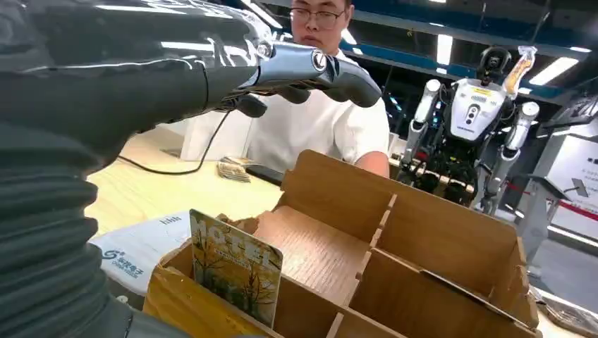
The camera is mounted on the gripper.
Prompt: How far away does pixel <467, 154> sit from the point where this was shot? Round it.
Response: Approximately 6 ft.

